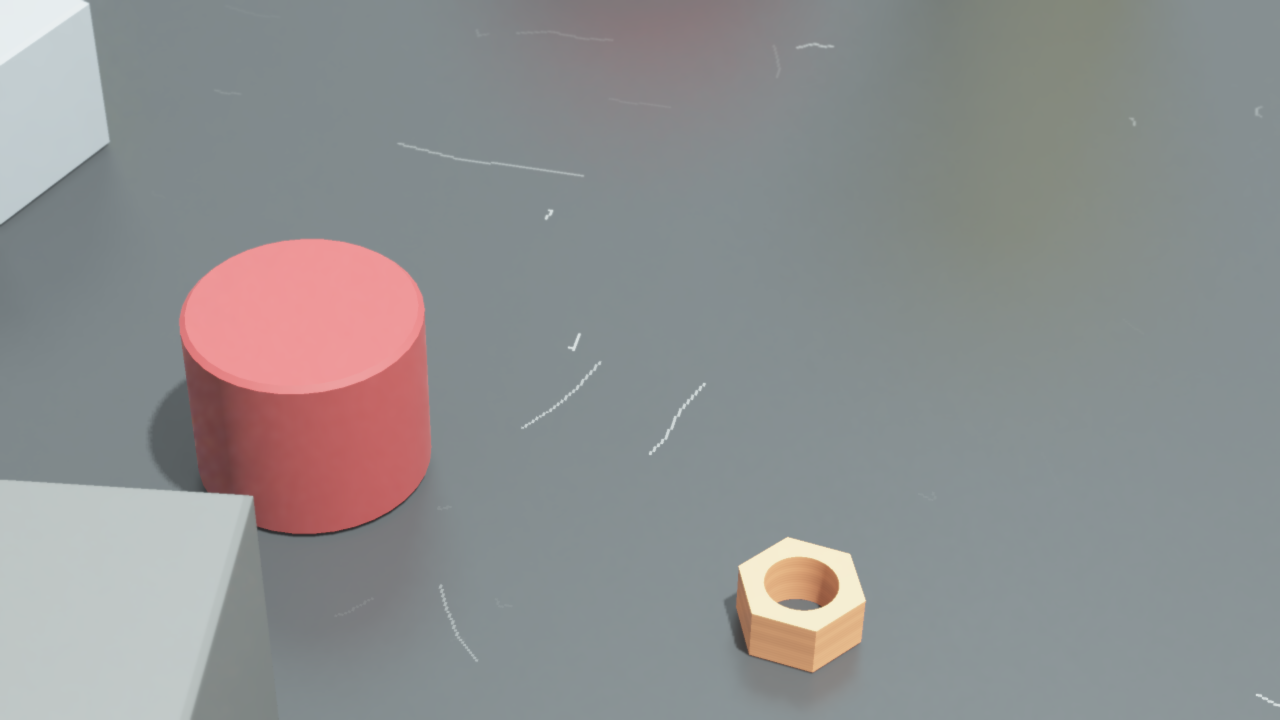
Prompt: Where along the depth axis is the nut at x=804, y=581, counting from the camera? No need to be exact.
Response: about 35 centimetres

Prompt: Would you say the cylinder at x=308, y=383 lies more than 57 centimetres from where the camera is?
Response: nope

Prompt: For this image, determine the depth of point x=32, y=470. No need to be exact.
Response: about 37 centimetres

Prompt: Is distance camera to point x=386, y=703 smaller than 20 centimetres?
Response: nope

